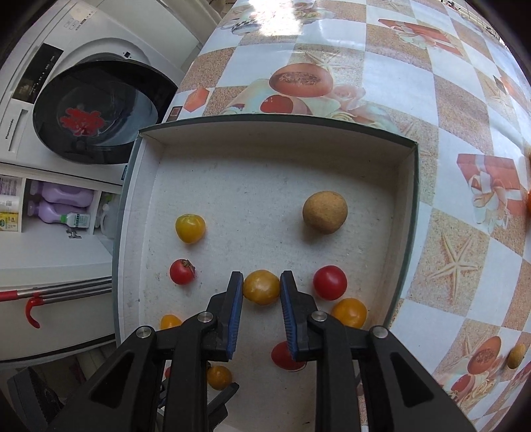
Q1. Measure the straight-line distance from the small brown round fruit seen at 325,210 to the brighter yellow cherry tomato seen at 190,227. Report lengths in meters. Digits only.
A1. 0.089

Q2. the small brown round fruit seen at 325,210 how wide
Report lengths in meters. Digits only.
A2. 0.023

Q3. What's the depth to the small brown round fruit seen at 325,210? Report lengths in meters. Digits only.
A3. 0.101

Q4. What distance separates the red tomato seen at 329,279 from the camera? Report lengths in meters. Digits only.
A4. 0.104

